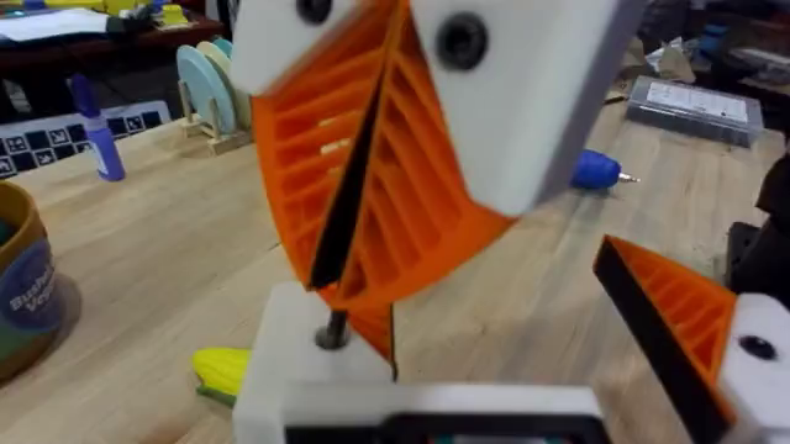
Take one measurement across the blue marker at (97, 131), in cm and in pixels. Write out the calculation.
True span ≈ 11.8 cm
Edges: (78, 75), (114, 181)
Apparent span = √((114 − 78)² + (181 − 75)²) = 112 px
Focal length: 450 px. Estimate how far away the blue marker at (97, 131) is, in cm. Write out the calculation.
Depth = focal length × true span ÷ apparent span = 450 × 11.8 ÷ 112 = 47.4 cm
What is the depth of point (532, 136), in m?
0.093
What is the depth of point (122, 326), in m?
0.354
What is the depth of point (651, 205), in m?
0.549
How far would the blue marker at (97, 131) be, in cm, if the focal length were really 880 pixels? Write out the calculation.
Depth = focal length × true span ÷ apparent span = 880 × 11.8 ÷ 112 = 92.7 cm
